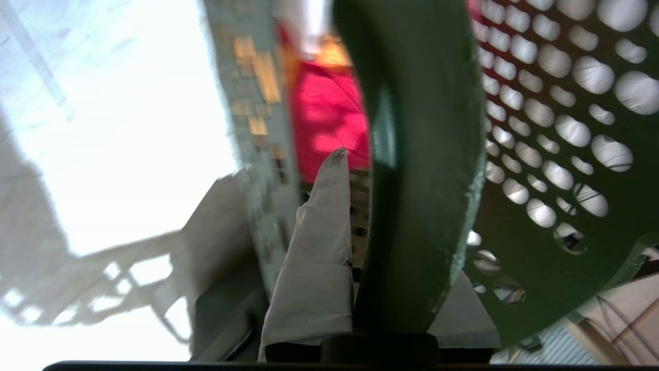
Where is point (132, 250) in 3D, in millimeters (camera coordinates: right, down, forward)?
(-320, 100, 542)

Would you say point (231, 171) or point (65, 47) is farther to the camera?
point (231, 171)

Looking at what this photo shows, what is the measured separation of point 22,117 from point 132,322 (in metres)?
0.405

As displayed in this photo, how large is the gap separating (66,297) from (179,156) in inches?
12.31

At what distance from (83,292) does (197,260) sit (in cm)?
18.3

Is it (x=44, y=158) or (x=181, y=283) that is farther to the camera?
(x=181, y=283)

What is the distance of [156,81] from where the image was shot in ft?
1.390

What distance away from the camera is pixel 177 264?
588 millimetres

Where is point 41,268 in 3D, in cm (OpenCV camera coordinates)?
(-43.4, 12.0, 50.0)

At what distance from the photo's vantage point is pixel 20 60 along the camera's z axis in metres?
0.365

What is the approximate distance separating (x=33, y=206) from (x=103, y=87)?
7.87 inches

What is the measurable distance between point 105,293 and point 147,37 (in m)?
0.430

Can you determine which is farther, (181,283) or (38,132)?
(181,283)

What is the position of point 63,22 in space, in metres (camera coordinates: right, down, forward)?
(-0.289, -0.181, 0.360)

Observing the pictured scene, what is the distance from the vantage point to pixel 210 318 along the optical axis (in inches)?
19.56

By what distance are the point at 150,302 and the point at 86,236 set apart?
18.1cm

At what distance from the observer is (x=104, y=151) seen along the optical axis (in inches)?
17.57

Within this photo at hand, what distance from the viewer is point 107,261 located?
0.536 m

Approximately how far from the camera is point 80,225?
487mm

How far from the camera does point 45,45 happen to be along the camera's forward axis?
0.365 metres

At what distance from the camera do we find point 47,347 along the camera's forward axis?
0.581m
